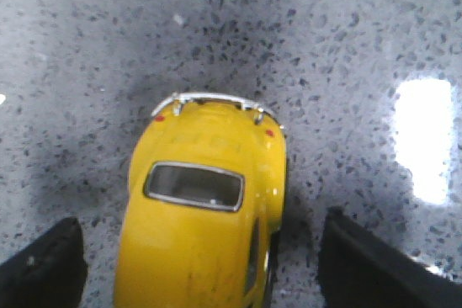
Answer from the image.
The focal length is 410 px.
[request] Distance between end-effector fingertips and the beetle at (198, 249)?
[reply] 0.026 m.
